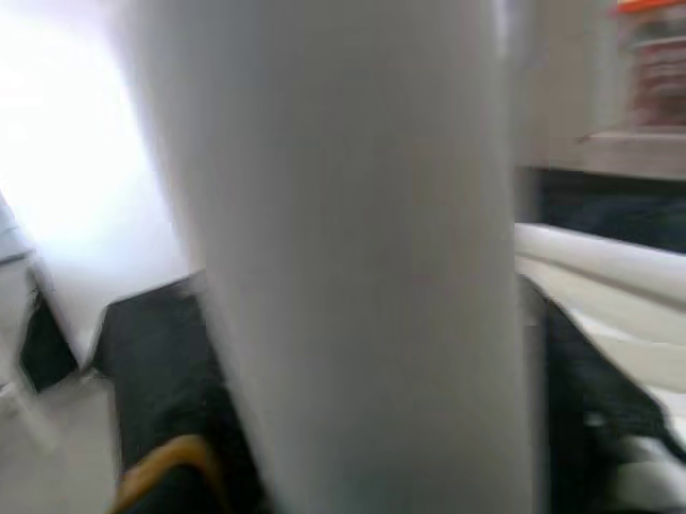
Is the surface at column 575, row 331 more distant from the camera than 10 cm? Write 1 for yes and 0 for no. 0
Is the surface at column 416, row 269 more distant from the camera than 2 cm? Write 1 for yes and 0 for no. 1
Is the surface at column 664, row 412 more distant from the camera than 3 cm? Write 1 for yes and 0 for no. 1
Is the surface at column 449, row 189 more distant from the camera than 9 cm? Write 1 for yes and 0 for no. 0
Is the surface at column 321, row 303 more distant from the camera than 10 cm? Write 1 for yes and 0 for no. 0
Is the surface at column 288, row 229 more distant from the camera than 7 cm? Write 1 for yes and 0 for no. 0
